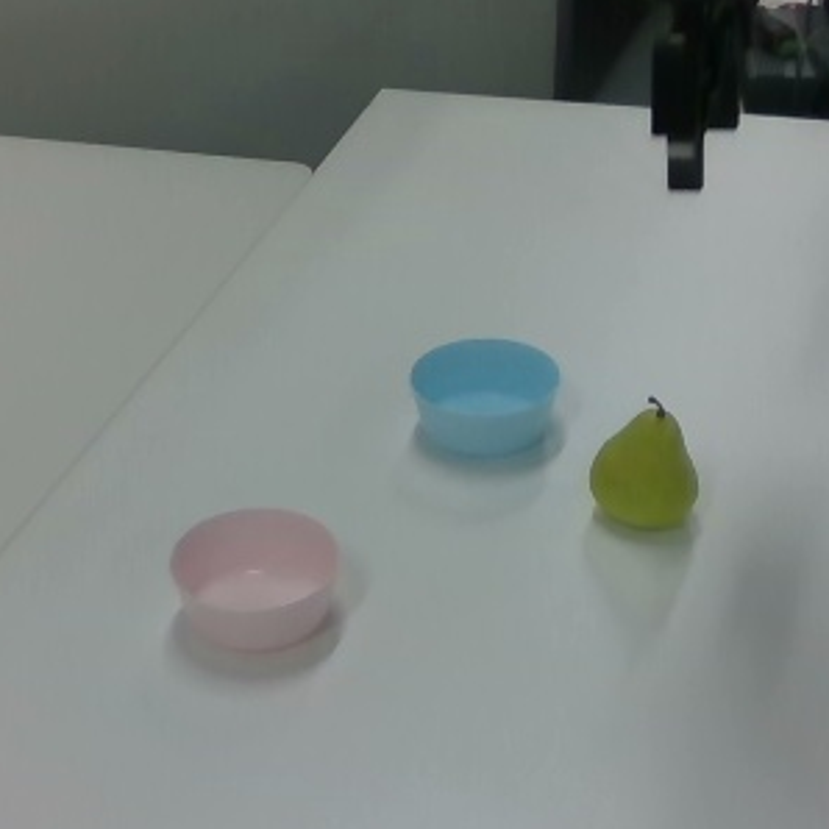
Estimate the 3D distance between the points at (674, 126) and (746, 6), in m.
0.135
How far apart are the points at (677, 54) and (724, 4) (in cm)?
7.4
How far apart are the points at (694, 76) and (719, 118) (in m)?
0.137
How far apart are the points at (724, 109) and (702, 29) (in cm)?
11.9
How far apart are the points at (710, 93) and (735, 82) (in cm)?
9.1
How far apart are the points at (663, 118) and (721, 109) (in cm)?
12.1
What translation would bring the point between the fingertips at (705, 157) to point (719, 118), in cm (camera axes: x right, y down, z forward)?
1.6, -3.2, 2.7
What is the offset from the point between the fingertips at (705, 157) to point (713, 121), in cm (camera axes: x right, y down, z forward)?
1.3, -3.1, 3.0
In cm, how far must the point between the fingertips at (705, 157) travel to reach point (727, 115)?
4.5
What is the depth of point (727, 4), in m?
1.049
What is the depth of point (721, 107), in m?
1.123
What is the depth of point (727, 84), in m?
1.113
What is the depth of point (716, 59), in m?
1.030
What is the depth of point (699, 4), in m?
1.008
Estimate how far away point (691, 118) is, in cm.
101.3
